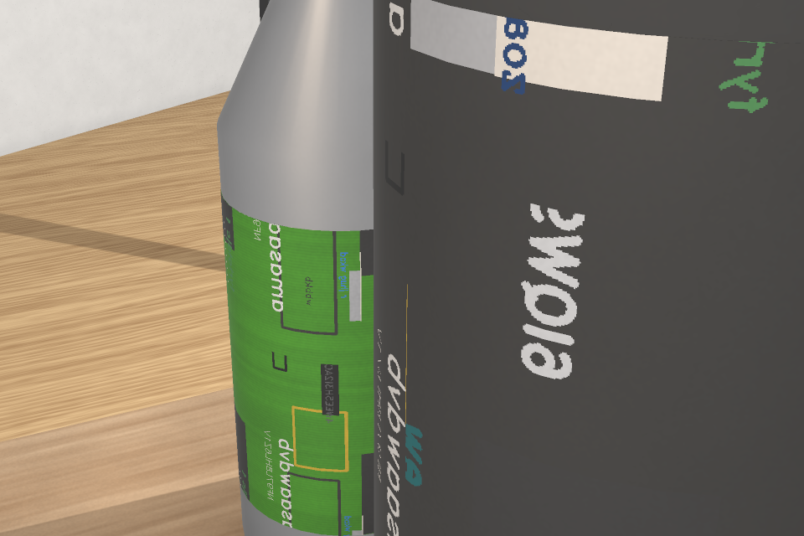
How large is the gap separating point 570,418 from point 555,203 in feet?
0.086

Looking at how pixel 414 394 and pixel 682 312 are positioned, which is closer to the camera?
pixel 682 312

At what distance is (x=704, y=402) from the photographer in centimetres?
11.9

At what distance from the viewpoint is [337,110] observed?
0.215 metres

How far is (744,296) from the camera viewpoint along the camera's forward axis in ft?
0.370

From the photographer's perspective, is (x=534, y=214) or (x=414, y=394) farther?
(x=414, y=394)

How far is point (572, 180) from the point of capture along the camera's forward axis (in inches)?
4.47

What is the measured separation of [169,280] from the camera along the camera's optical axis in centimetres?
248.5

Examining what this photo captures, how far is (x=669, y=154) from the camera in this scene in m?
0.108

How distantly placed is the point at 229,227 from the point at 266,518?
0.074 m

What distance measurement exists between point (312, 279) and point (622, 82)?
0.419ft

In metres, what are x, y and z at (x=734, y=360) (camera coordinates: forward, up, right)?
(0.116, -0.010, 0.036)

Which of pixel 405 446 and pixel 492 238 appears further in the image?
pixel 405 446

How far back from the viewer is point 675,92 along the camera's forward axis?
0.106 m

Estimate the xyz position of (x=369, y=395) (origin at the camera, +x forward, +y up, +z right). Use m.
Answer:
(0.238, -0.028, -0.007)

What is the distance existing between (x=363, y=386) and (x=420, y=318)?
10.2cm

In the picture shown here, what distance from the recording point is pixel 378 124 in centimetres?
14.2

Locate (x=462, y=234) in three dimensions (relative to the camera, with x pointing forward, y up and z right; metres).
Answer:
(0.126, 0.004, 0.007)

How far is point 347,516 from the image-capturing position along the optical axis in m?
0.251

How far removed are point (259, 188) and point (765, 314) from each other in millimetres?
131

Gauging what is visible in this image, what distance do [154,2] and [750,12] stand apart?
3713 millimetres
